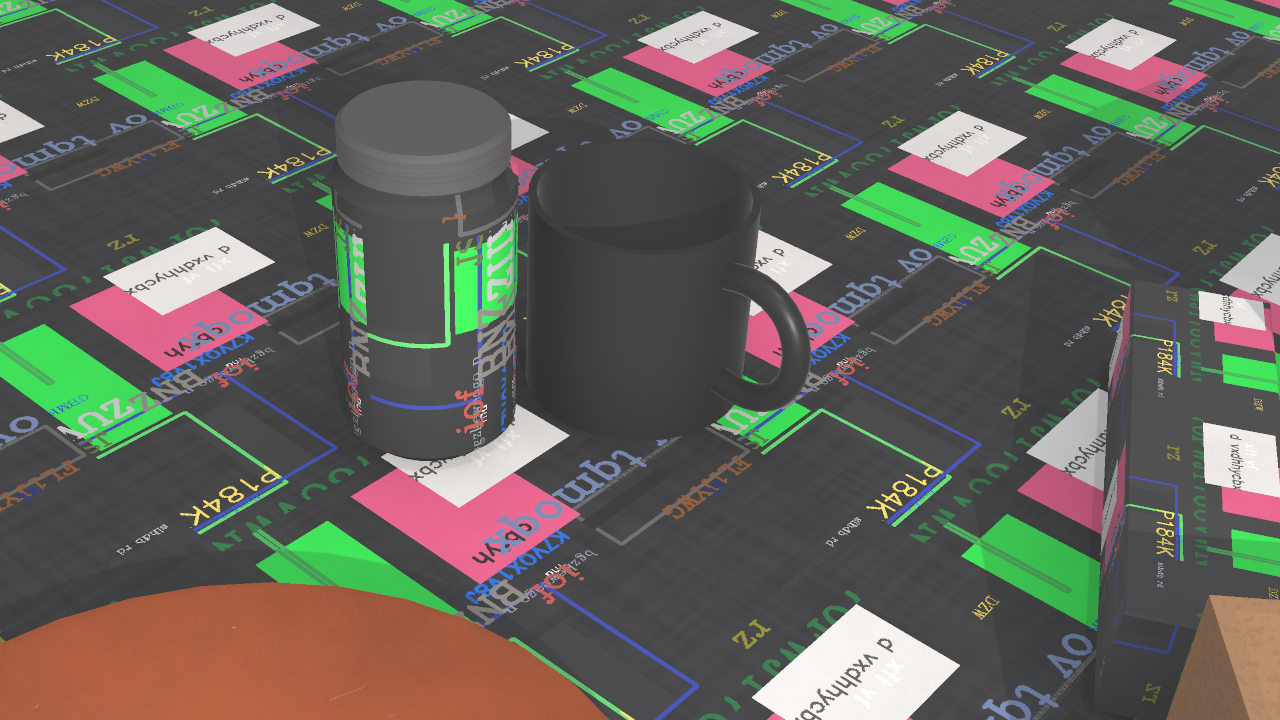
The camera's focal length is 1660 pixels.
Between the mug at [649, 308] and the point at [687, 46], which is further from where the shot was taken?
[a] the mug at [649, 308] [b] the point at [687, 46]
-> [b] the point at [687, 46]
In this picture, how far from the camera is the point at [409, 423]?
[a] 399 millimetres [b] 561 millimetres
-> [b] 561 millimetres
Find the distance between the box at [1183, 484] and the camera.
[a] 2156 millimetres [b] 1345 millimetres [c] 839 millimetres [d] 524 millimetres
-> [d] 524 millimetres
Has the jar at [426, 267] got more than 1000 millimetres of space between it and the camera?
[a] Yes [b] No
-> [b] No
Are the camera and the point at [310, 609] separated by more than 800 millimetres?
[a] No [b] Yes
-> [a] No
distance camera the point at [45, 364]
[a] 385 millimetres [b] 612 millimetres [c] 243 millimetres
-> [b] 612 millimetres
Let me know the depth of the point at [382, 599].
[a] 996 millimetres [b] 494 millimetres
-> [b] 494 millimetres
